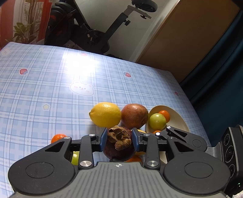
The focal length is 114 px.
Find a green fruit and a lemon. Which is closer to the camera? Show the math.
Green fruit: at (157, 120), depth ≈ 27.6 cm
Lemon: at (105, 114), depth ≈ 21.4 cm
Comparison: 21.4 < 27.6
Closer to the camera: lemon
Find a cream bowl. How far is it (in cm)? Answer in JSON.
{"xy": [177, 120], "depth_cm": 34.9}
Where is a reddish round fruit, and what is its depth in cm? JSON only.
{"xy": [134, 116], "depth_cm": 23.4}
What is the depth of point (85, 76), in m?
0.322
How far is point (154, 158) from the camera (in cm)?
6.6
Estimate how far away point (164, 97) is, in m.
0.437
